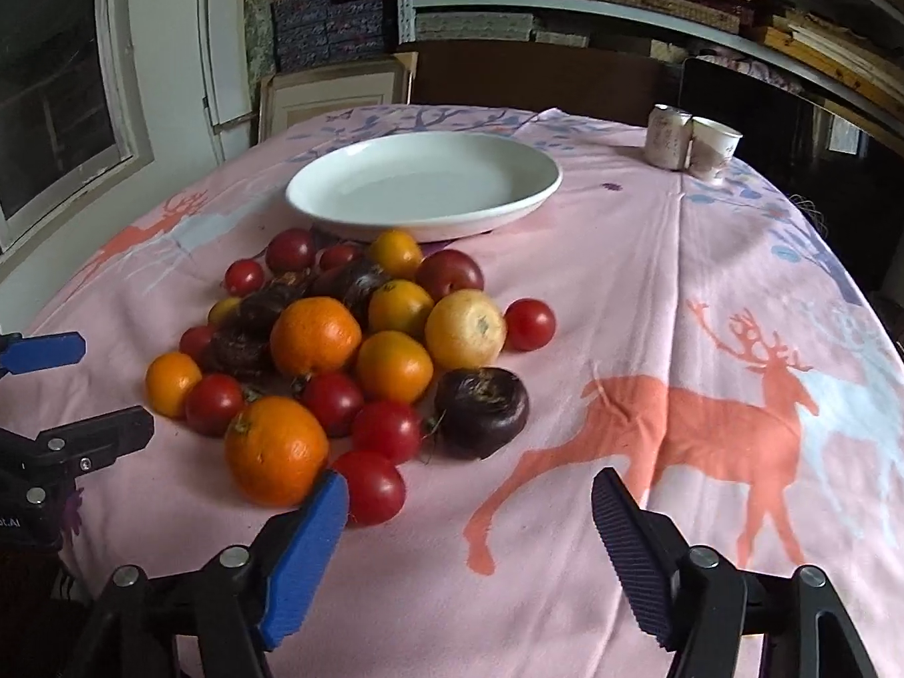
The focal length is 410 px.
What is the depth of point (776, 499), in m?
0.16
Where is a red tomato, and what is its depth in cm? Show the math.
Location: (369, 488)
Opposite edges: (360, 450), (385, 522)
Apparent size = √((385 − 360)² + (522 − 450)²) = 76 px
Actual size ≈ 2.9 cm
Depth = focal length × actual size / apparent size = 410 × 2.9 / 76 = 15.6 cm
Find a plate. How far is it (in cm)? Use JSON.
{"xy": [309, 194], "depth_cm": 35.3}
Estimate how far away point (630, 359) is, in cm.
22.3
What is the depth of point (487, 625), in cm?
12.2
